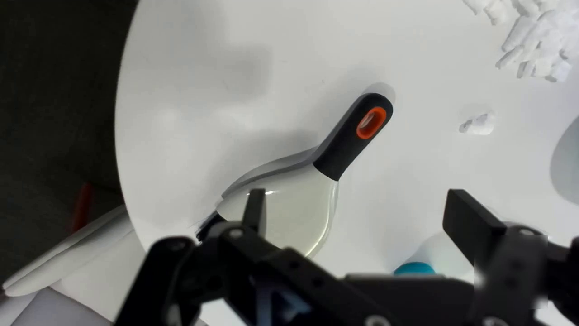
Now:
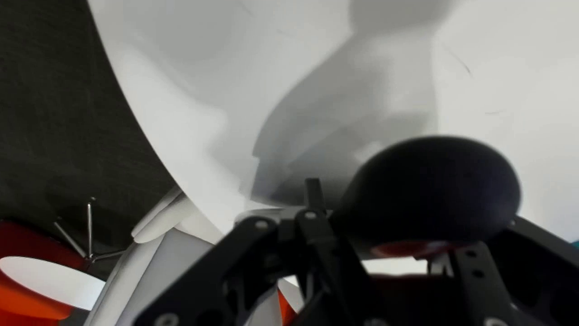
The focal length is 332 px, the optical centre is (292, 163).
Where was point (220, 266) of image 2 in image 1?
on the gripper
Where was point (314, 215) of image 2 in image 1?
on the gripper
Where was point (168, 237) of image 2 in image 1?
[41, 296]
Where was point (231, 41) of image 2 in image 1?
[208, 103]
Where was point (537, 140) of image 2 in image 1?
[370, 188]
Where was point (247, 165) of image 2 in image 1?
[191, 190]
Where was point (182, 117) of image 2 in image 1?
[153, 147]
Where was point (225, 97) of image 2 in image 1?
[191, 137]
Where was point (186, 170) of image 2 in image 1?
[137, 190]
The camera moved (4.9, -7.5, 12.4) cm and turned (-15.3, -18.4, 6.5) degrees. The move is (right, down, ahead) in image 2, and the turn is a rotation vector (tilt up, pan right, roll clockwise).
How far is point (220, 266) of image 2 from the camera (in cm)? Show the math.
Match in image 1: it moves with the camera, so can't triangulate
Depth by eye: about 9.7 cm
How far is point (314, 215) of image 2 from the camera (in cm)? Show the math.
Match in image 1: it moves with the camera, so can't triangulate
Depth by eye: about 12.6 cm
